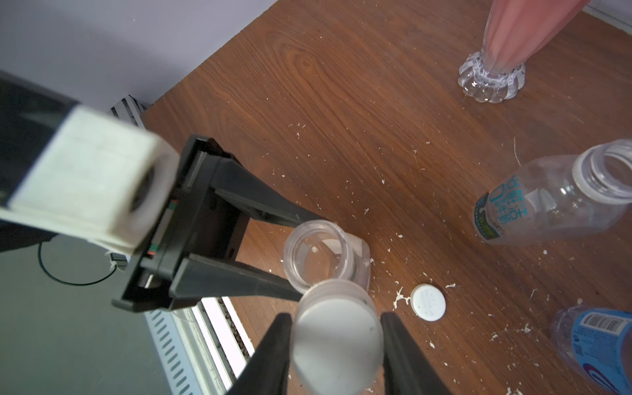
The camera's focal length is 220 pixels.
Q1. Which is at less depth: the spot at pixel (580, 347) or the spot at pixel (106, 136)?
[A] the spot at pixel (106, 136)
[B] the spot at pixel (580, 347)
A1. A

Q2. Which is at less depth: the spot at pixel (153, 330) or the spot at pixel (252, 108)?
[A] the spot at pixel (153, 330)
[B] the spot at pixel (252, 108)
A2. A

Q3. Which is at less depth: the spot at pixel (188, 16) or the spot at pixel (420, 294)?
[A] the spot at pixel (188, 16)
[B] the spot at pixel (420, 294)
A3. B

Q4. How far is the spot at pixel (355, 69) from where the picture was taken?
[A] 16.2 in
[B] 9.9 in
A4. A

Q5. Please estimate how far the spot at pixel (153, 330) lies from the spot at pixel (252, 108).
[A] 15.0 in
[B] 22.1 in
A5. A

